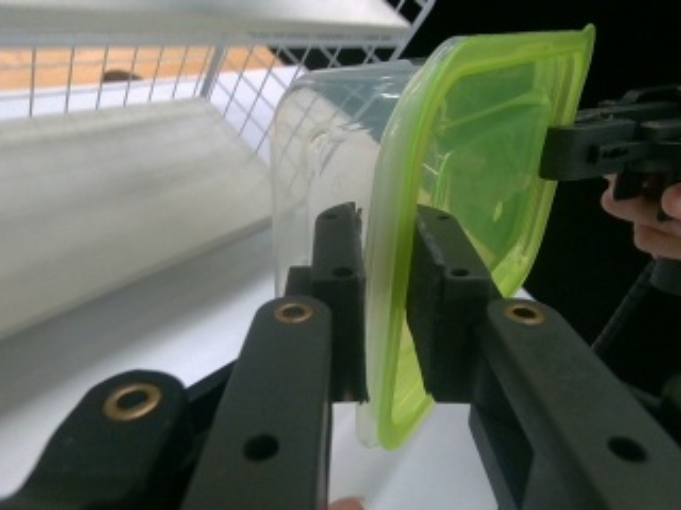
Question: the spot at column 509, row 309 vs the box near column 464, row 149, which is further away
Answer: the box near column 464, row 149

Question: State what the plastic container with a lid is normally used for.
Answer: Storing food

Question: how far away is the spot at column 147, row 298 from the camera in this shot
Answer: 325 mm

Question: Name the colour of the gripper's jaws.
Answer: Black

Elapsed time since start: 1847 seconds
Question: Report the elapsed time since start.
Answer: 1847 seconds

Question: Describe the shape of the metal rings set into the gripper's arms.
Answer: The metal rings are round.

